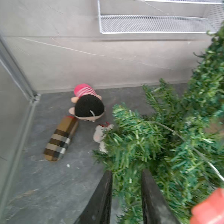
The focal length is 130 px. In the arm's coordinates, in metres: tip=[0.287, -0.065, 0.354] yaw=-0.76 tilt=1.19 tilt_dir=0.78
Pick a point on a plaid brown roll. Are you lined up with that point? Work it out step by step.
Plaid brown roll: at (61, 139)
Spot straight below the gripper: (117, 212)
Error right in the image ≈ -0.200 m
Error up in the image ≈ 0.178 m
Image right, in the arm's axes = (cos(yaw), sin(yaw)) = (cos(-0.76), sin(-0.76)) = (0.725, -0.689)
Image up, in the arm's axes = (-sin(yaw), cos(yaw)) = (0.689, 0.725)
Move = error right × image right + error up × image up = -0.200 × (0.725, -0.689) + 0.178 × (0.689, 0.725) = (-0.022, 0.267) m
New position = tip + move = (0.287, -0.065) + (-0.022, 0.267) = (0.265, 0.202) m
Distance to move = √((-0.022)² + 0.267²) = 0.268 m
Lined up (within 0.02 m)? 0.268 ≥ 0.02, so no
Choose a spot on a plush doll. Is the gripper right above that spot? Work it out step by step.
Plush doll: at (88, 104)
Spot straight below the gripper: (117, 212)
Error right in the image ≈ -0.122 m
Error up in the image ≈ 0.285 m
Image right, in the arm's axes = (cos(yaw), sin(yaw)) = (cos(-0.76), sin(-0.76)) = (0.725, -0.689)
Image up, in the arm's axes = (-sin(yaw), cos(yaw)) = (0.689, 0.725)
Move = error right × image right + error up × image up = -0.122 × (0.725, -0.689) + 0.285 × (0.689, 0.725) = (0.108, 0.291) m
New position = tip + move = (0.287, -0.065) + (0.108, 0.291) = (0.395, 0.226) m
Distance to move = √(0.108² + 0.291²) = 0.310 m
Lined up (within 0.02 m)? 0.310 ≥ 0.02, so no
